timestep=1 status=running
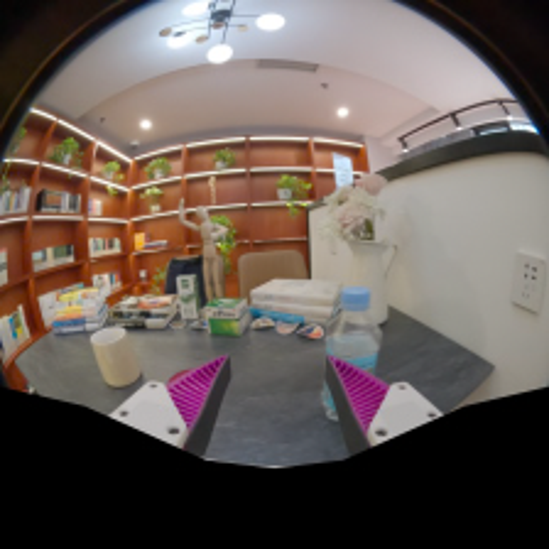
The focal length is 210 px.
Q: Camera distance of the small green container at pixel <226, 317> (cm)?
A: 49.1
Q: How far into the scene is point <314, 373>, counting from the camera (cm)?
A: 33.9
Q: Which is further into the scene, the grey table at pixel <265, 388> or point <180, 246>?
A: point <180, 246>
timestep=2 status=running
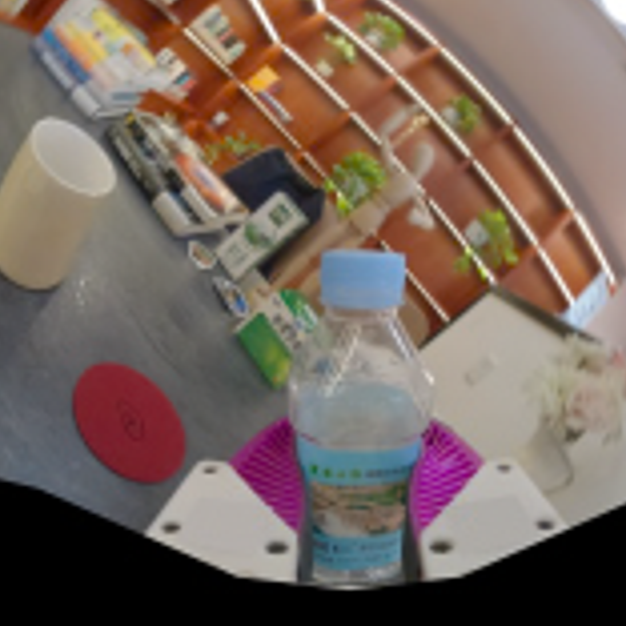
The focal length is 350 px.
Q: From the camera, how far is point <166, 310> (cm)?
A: 32.3
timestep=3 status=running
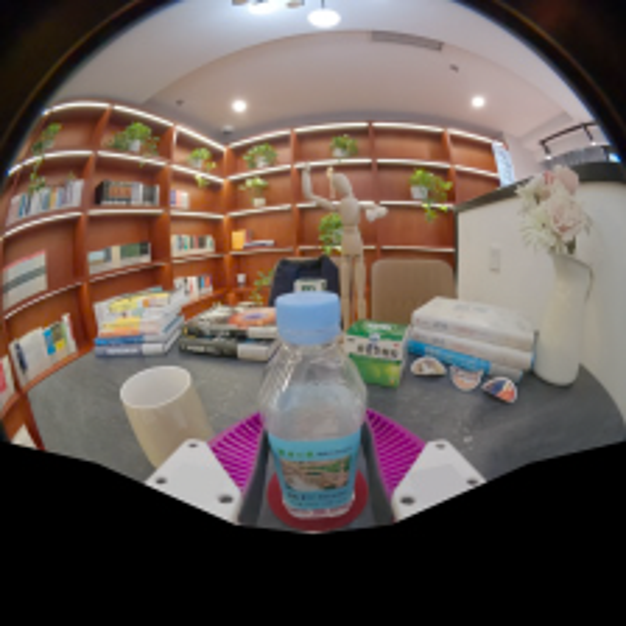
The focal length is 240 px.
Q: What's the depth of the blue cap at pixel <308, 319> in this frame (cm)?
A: 9.9
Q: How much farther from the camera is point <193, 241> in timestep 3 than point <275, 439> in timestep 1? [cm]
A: 191.5
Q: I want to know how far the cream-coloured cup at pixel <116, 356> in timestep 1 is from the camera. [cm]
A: 26.1
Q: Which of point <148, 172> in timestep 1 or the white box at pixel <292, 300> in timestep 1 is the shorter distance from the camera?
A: white box at pixel <292, 300> in timestep 1
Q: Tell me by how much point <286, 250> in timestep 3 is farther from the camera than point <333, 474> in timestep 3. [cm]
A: 235.0
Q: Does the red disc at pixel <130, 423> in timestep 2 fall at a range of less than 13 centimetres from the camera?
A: No.
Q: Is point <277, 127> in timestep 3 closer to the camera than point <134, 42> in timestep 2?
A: No.
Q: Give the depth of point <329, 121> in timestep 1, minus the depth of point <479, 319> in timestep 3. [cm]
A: 172.8
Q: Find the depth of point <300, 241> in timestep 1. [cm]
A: 263.1
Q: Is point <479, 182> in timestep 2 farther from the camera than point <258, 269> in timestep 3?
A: No.
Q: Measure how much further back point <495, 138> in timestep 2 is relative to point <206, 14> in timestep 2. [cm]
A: 58.2
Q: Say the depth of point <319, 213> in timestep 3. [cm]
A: 233.3
